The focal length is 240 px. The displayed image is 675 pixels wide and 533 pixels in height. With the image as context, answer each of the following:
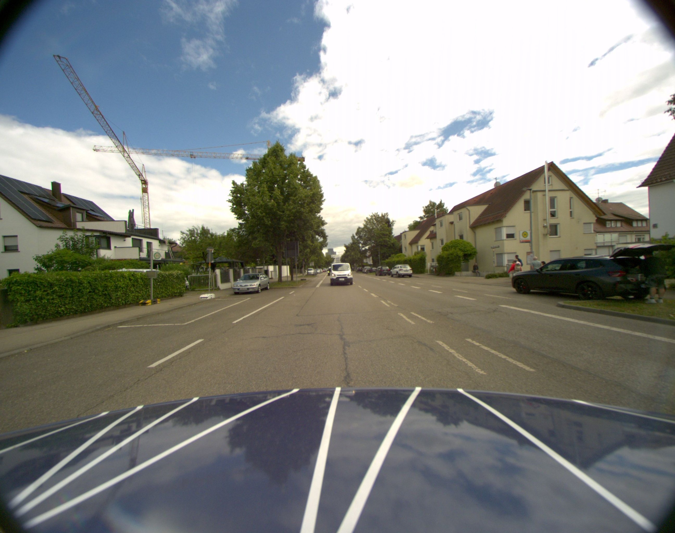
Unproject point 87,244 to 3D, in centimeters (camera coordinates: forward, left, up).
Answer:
(1763, 1872, 185)

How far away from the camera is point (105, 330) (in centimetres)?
686

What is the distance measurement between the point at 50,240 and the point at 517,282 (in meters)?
34.4

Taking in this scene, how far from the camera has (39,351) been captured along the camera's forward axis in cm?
535

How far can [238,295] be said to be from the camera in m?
16.3

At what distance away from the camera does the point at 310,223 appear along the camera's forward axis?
19672mm

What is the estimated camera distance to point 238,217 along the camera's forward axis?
1942 cm

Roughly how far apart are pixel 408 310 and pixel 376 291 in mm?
6806

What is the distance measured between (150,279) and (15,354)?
6.47 metres

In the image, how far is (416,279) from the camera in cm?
2554

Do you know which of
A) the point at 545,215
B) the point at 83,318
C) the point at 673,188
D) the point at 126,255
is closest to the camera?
the point at 83,318

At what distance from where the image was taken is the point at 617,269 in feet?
26.1

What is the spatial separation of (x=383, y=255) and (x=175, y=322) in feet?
178

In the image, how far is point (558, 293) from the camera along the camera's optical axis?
9724 mm

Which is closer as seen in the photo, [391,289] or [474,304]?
[474,304]

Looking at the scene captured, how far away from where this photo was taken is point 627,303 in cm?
812

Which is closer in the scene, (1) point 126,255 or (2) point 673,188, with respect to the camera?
(2) point 673,188

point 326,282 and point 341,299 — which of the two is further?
point 326,282

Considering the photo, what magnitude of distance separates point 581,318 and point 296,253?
67.1ft

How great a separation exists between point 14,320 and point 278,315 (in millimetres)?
7240

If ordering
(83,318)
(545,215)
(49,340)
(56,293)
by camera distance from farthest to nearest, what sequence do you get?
1. (545,215)
2. (83,318)
3. (56,293)
4. (49,340)

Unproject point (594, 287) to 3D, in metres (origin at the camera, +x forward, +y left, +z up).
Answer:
(8.37, -9.03, -0.67)

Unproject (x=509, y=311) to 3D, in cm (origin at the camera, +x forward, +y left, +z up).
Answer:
(808, -582, -145)
